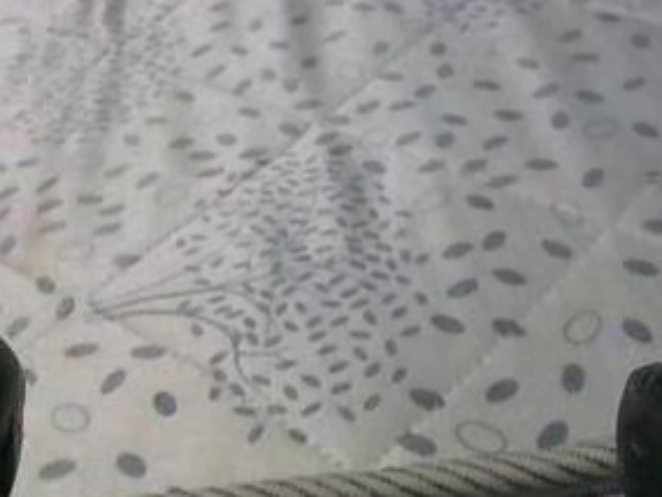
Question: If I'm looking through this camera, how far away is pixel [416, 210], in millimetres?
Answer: 269 mm

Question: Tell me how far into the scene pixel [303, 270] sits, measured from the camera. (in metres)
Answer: 0.253 m

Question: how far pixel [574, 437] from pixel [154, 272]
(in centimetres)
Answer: 12.0 cm

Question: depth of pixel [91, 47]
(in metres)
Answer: 0.359 m

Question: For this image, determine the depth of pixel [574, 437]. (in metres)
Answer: 0.207 m

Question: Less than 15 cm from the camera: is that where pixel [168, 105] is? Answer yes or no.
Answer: no

